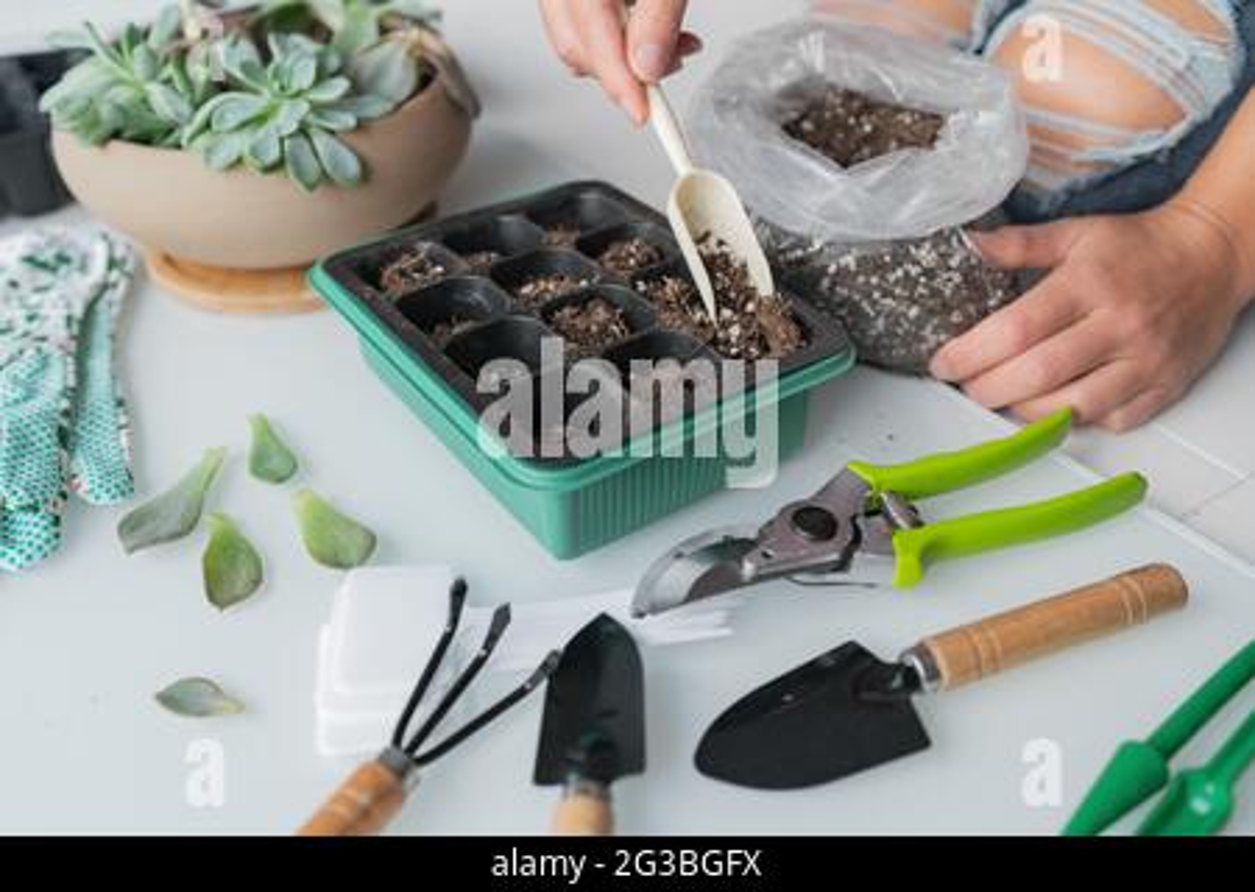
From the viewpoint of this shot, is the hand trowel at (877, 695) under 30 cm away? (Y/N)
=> N
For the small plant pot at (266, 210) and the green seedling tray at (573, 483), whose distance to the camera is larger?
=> The small plant pot
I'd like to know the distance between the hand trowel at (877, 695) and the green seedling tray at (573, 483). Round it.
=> 14 cm
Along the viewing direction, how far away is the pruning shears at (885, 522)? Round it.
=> 75 cm
